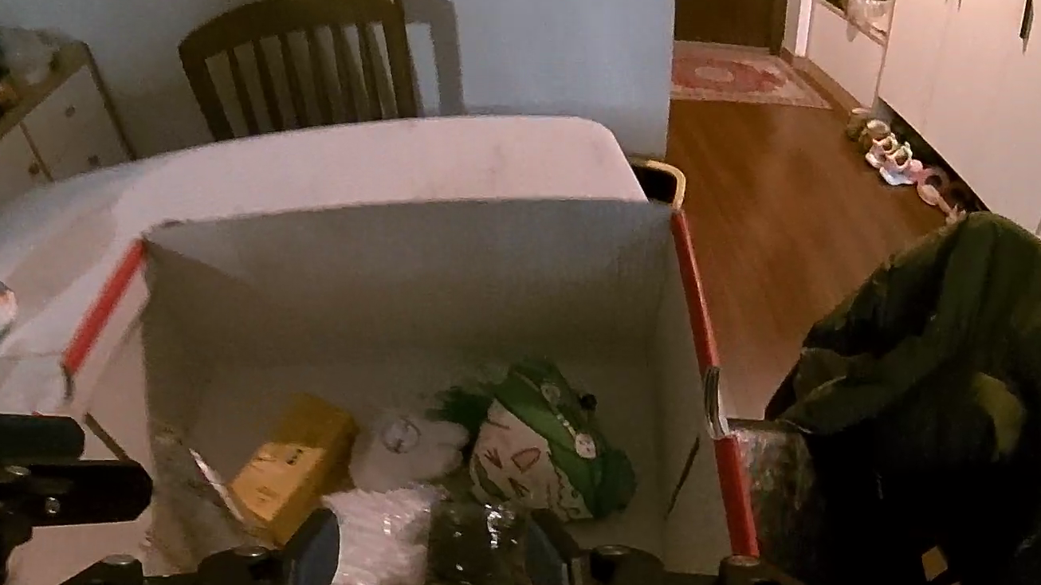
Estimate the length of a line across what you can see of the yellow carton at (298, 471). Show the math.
Actual size ≈ 4.0 cm
Opposite edges: (263, 443), (327, 494)
Size in the image = √((327 − 263)² + (494 − 443)²) = 82 px
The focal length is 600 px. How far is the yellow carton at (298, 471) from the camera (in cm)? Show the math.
Distance = focal length × actual size / size in the image = 600 × 4.0 / 82 = 29.3 cm
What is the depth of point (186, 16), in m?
1.020
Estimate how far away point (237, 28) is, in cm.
96.0
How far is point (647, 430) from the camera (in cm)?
29.0
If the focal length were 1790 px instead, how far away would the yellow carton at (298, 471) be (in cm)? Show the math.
Distance = focal length × actual size / size in the image = 1790 × 4.0 / 82 = 87.3 cm
